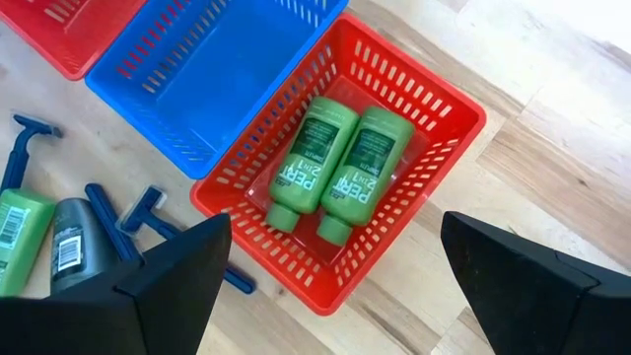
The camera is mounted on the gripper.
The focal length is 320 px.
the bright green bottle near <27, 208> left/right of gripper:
left
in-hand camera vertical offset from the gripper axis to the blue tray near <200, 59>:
up by 53 mm
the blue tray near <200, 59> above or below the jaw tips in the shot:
above
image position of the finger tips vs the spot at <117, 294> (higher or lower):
higher
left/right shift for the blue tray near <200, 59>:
left by 104 mm
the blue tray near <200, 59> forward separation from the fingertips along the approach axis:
184 mm
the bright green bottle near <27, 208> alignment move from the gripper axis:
left by 231 mm, then down by 53 mm
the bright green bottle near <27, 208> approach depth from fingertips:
124 mm
